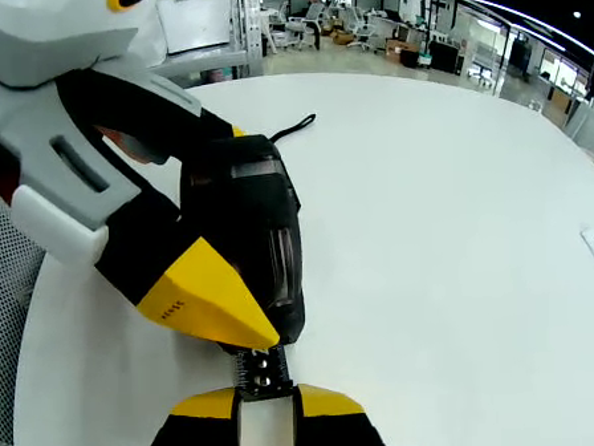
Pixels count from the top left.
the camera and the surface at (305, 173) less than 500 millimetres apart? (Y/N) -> Y.
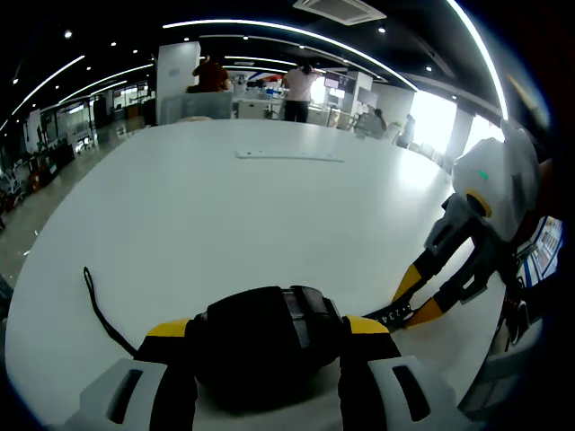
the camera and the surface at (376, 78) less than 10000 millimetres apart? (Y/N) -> Y.
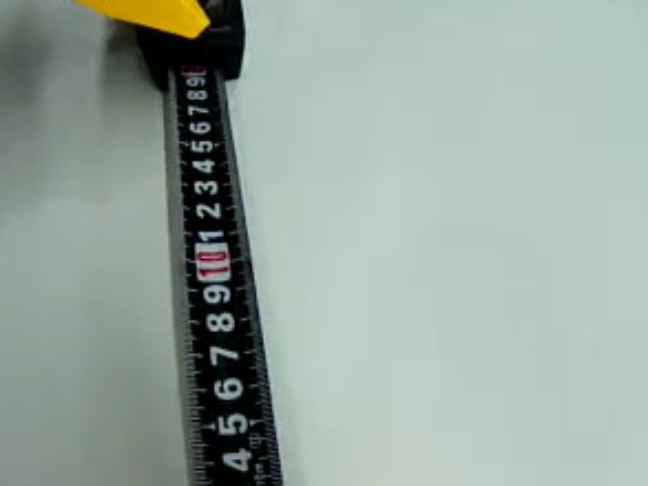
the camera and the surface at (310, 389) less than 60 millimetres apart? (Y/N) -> N.
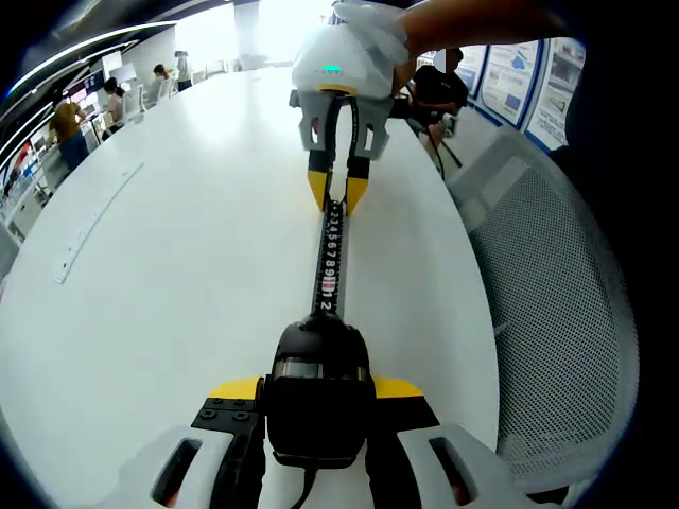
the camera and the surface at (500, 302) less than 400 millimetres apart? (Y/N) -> Y.
